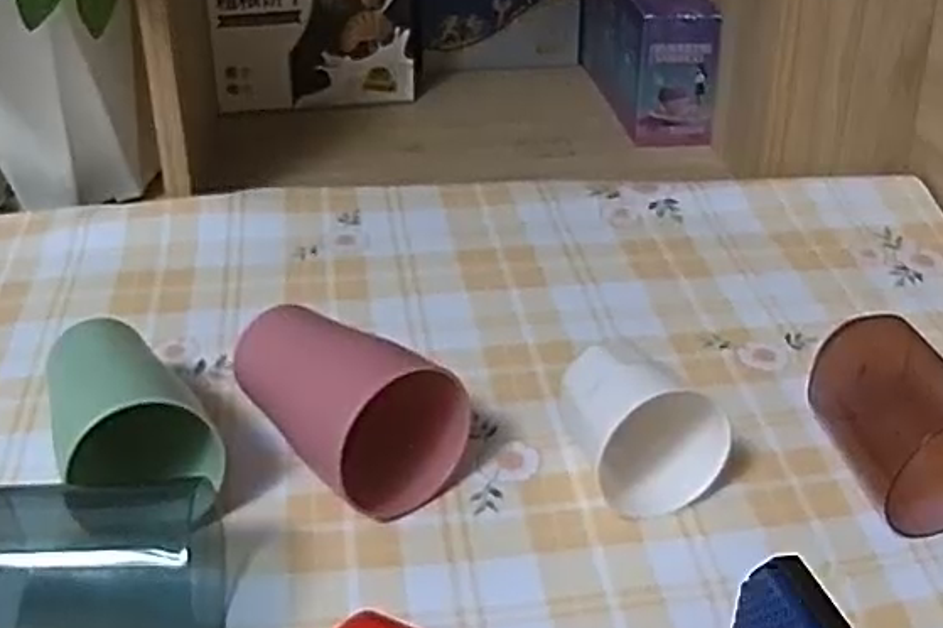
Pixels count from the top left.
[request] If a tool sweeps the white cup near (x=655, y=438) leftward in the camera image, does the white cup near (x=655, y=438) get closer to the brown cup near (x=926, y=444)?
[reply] no
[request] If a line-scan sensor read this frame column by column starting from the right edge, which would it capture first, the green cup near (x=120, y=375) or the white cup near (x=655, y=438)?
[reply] the white cup
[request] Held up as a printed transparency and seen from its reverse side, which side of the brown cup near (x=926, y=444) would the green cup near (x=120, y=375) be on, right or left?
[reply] right
